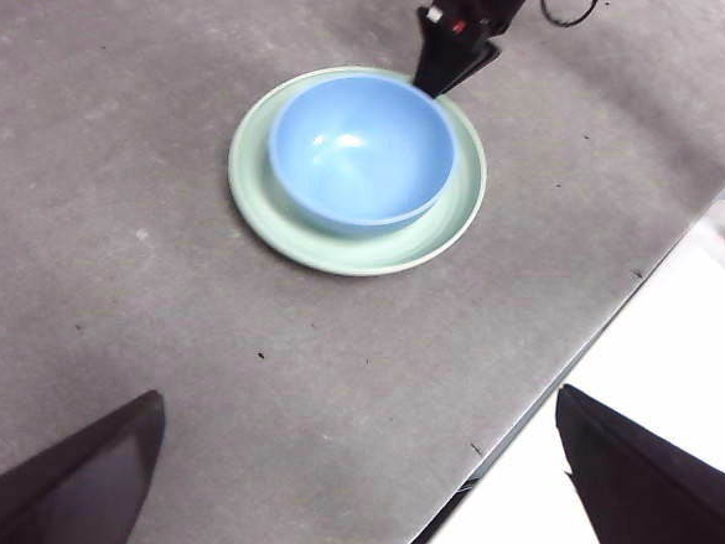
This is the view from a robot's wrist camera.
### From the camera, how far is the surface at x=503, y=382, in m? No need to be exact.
About 0.41 m.

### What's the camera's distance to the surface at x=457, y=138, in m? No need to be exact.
Maybe 0.51 m.

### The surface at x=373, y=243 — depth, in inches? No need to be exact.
It's about 17 in away.

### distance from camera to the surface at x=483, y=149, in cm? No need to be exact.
About 54 cm from the camera.

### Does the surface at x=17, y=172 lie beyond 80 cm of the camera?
No

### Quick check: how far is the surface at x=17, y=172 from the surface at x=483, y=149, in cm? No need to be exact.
Around 40 cm, point to point.

